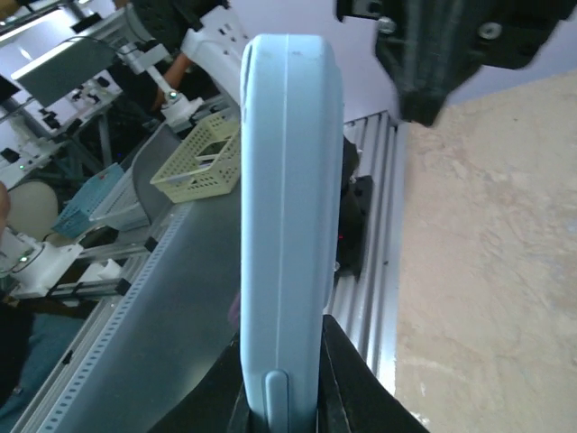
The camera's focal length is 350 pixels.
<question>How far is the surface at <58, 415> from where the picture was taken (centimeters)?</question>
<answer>Around 55.1 cm.</answer>
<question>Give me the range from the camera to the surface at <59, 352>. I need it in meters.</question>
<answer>Roughly 0.712 m.</answer>
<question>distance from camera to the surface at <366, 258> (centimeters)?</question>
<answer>Close to 48.1 cm.</answer>
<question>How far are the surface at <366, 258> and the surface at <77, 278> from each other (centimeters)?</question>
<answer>75.2 cm</answer>
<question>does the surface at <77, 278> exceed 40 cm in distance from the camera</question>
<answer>yep</answer>
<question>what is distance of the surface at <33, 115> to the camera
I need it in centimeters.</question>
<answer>That's 308.0 cm.</answer>
